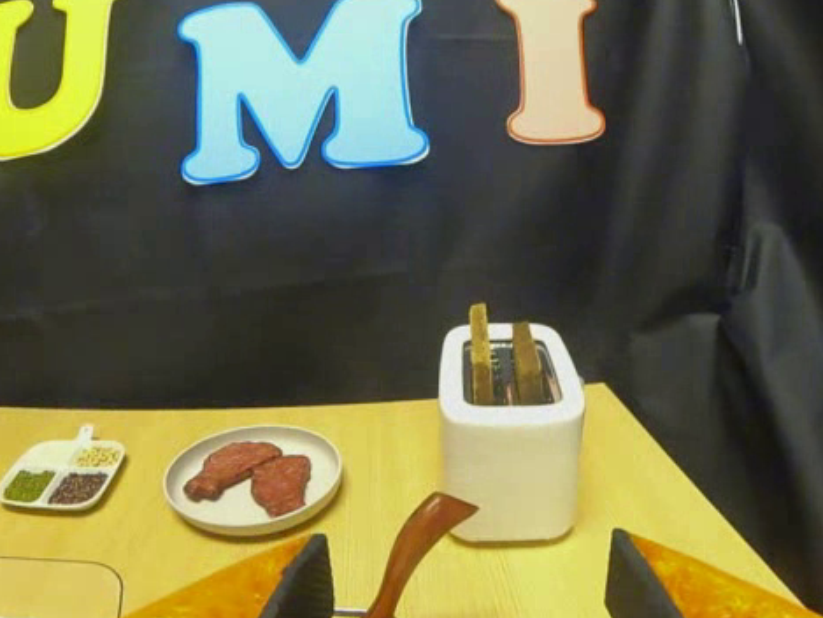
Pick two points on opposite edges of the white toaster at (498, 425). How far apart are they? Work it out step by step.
True size ~ 11.0 cm
Opposite edges: (441, 425), (583, 425)
Size in pixels = 583 - 441 = 142 px
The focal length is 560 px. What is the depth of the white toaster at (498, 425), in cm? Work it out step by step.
Depth = focal length * true size / size in pixels = 560 * 11.0 / 142 = 43.4 cm
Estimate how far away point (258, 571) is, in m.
0.114
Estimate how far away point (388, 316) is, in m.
0.819
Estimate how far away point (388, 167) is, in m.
0.771
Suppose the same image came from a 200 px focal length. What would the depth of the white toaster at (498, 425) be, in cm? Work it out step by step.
Depth = focal length * true size / size in pixels = 200 * 11.0 / 142 = 15.5 cm
